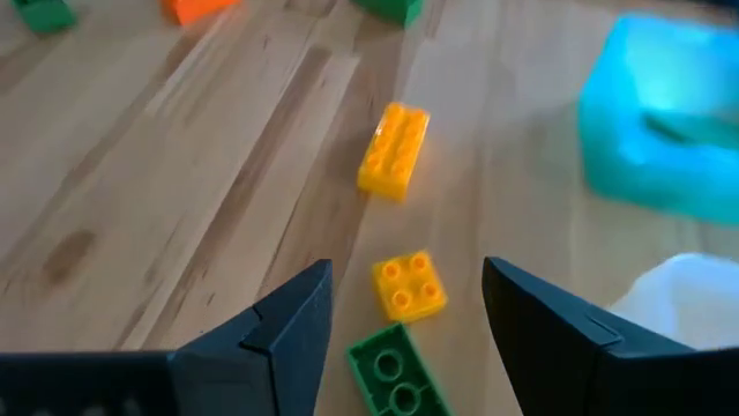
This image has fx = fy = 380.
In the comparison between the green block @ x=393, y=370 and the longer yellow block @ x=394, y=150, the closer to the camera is the green block.
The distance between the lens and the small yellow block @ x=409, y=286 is 8in.
